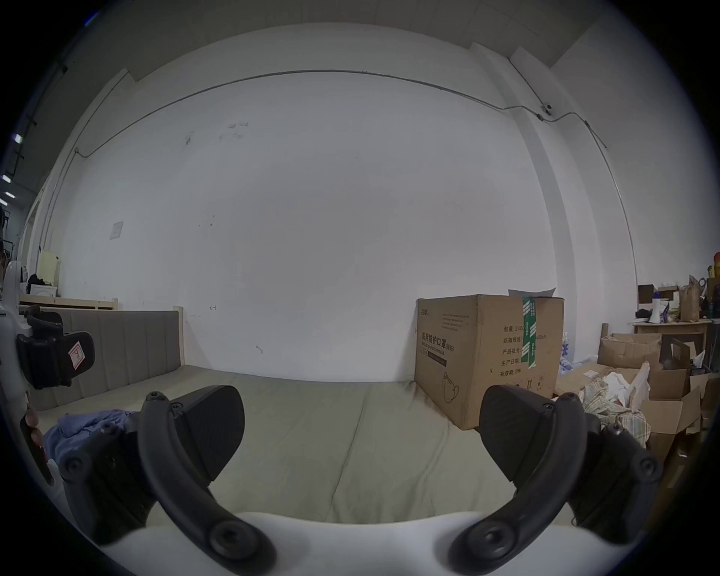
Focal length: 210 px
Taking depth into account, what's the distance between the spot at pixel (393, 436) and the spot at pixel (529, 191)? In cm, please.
Around 222.1 centimeters.
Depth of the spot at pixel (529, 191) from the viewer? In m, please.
Estimated at 1.452 meters.
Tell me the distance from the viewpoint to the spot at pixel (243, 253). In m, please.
Depth: 1.171 meters.
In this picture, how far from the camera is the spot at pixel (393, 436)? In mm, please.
It's about 599 millimeters away.
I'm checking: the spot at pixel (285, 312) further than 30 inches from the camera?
Yes.
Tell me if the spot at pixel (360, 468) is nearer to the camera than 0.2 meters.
No.
